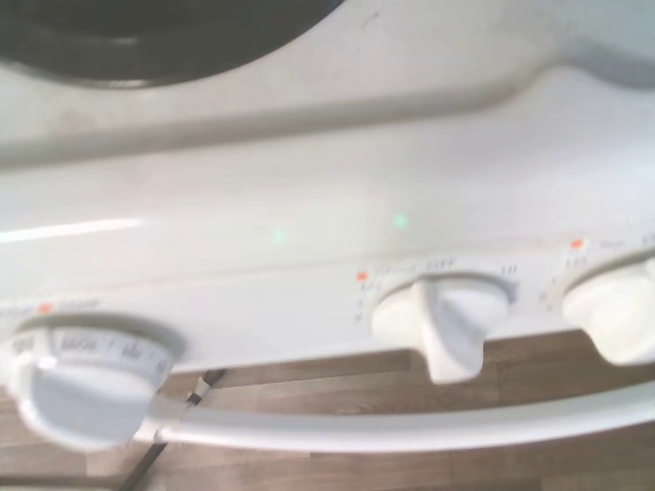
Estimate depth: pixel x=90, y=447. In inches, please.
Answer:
8.7 in
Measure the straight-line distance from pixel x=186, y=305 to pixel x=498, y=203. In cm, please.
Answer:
10.9 cm
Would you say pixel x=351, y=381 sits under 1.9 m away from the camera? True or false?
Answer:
True
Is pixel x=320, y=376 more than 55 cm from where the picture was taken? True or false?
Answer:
True
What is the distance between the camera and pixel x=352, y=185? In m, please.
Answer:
0.173 m
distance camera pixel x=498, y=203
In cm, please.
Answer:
17.9 cm
